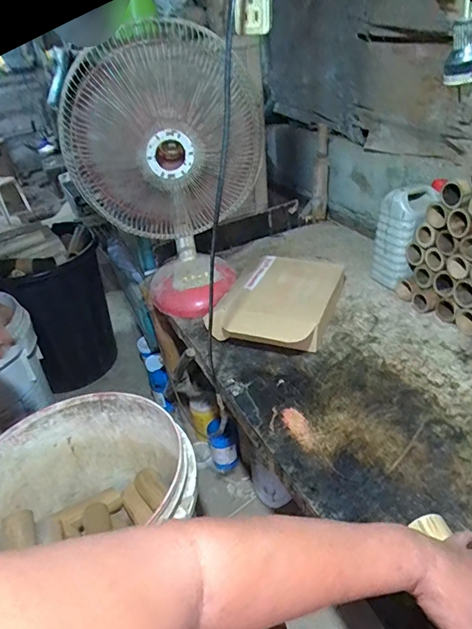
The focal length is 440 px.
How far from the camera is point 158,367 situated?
61.30 inches

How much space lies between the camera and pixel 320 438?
716 millimetres

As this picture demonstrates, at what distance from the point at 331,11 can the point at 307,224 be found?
60.5cm

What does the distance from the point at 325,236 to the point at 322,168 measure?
0.709ft

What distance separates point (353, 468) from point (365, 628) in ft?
1.63

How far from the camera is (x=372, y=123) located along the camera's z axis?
1256mm

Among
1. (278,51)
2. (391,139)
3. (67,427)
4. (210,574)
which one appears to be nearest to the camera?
(210,574)

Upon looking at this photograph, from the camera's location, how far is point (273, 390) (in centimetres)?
82.5

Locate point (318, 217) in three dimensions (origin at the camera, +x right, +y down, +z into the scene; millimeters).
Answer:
(271, -318, 1437)

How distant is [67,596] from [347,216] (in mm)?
1408

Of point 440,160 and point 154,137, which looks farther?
point 440,160

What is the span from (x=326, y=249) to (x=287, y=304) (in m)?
0.45

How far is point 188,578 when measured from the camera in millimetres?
304

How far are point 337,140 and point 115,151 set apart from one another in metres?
0.81

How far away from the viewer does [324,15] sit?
130.5 centimetres

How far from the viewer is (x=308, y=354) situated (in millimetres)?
903

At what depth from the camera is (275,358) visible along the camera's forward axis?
0.90 meters

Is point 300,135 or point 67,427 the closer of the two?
point 67,427

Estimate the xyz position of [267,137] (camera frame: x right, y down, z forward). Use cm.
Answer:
(13.0, -71.7, 177.9)

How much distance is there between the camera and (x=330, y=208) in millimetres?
1518

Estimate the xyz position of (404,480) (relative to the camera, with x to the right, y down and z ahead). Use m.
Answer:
(0.244, 0.240, 0.635)

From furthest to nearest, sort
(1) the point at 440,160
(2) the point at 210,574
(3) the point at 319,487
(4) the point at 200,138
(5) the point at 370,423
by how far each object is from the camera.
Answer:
(1) the point at 440,160 > (4) the point at 200,138 > (5) the point at 370,423 > (3) the point at 319,487 > (2) the point at 210,574

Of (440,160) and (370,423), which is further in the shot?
(440,160)
